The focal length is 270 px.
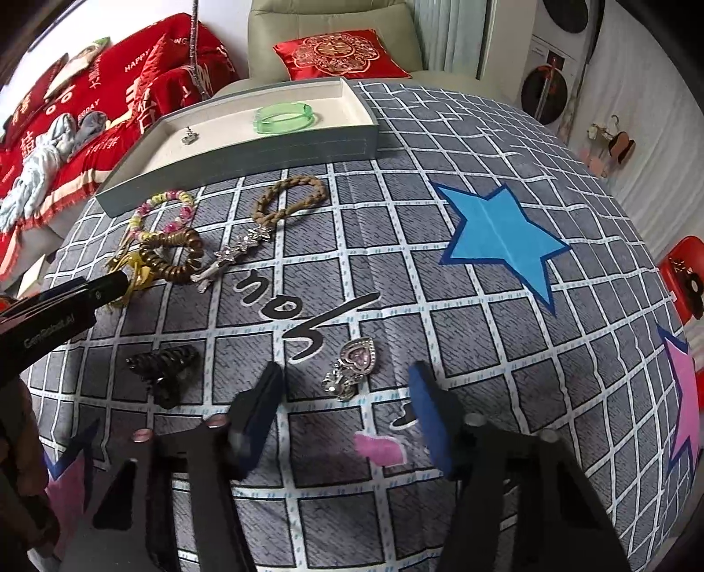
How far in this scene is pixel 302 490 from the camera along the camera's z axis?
9.7 centimetres

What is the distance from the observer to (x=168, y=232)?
0.555 ft

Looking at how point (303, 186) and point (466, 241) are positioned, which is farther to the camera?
point (303, 186)

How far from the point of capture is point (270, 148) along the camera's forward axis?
19.3 centimetres

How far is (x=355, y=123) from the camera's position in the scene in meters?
0.259

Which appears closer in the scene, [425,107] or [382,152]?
[382,152]

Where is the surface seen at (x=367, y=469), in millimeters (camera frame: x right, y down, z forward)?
(10, 74, 103)

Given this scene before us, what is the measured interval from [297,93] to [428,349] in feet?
1.264

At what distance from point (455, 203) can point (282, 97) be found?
1.003 feet

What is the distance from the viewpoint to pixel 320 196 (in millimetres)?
186

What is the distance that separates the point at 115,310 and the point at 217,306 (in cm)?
9.3

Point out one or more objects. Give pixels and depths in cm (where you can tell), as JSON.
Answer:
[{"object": "braided tan ring", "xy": [291, 196]}, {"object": "silver heart brooch", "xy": [354, 366], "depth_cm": 12.8}, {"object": "silver star clip", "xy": [240, 250], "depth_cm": 15.9}, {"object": "grey checked cloth", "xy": [462, 308], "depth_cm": 14.3}]

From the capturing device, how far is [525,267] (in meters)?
0.160

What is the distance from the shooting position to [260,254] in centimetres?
16.5

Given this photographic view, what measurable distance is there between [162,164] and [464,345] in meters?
0.355

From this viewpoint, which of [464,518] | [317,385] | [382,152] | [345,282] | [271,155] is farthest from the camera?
[382,152]

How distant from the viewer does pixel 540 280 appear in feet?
0.506

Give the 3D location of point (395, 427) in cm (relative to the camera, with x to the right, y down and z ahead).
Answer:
(2.3, 5.8, 11.3)
